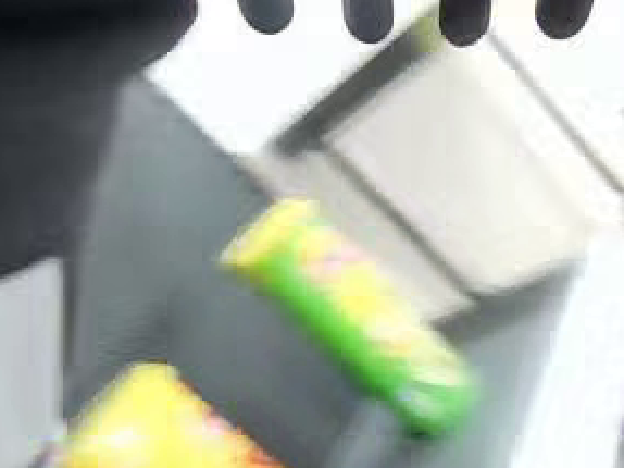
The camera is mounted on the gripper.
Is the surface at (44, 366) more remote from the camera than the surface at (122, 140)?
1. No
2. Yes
1

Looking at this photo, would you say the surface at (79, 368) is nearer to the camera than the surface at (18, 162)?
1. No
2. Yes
1

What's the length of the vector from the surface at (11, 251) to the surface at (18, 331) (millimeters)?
10 mm.

